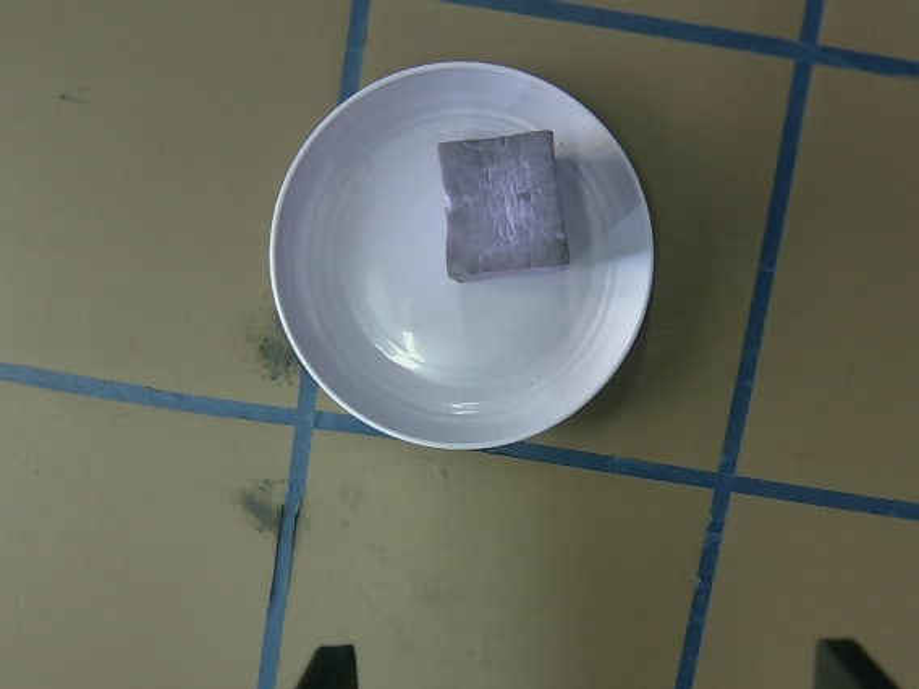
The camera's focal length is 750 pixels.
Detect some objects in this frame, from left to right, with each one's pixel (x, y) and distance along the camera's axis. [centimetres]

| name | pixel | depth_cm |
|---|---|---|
| white plate | [366, 301] | 41.2 |
| gray square block | [502, 204] | 37.0 |

